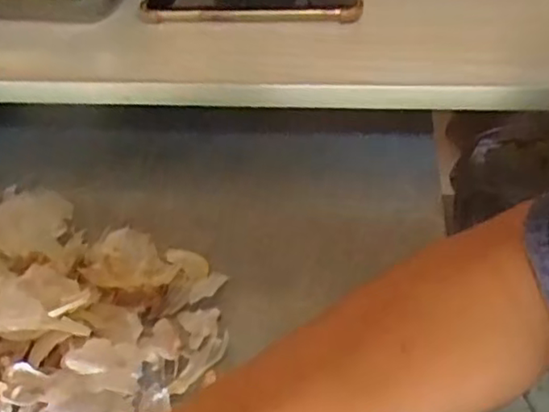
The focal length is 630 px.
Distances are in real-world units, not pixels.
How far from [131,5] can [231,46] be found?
91mm

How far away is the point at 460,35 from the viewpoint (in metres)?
0.45

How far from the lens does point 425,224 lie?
0.50m

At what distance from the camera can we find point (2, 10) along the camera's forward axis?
0.48 m

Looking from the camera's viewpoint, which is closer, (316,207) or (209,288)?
(209,288)

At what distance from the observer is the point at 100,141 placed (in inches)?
19.44

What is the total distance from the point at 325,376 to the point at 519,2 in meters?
0.35

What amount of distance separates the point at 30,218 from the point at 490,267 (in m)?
0.28

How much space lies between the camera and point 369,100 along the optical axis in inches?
16.61

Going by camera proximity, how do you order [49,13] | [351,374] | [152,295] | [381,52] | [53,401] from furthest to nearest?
[49,13] > [381,52] > [152,295] > [53,401] > [351,374]

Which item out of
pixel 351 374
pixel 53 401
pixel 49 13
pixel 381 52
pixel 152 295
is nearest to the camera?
pixel 351 374

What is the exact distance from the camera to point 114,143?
19.47 inches

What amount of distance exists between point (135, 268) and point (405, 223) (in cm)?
22.4

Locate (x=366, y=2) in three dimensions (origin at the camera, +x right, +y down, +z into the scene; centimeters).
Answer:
(6.8, -15.0, 46.7)

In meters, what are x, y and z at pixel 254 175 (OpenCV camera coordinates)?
(-0.016, -0.024, 0.491)

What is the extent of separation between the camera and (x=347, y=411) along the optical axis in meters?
0.26

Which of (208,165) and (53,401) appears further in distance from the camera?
(208,165)

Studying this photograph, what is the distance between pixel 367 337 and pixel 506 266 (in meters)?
0.08

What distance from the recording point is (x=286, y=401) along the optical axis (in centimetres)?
25.2

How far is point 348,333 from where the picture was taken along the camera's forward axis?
28.2 centimetres

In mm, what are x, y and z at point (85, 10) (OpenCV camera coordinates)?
(-141, -146, 472)

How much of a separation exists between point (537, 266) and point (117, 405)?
226 mm
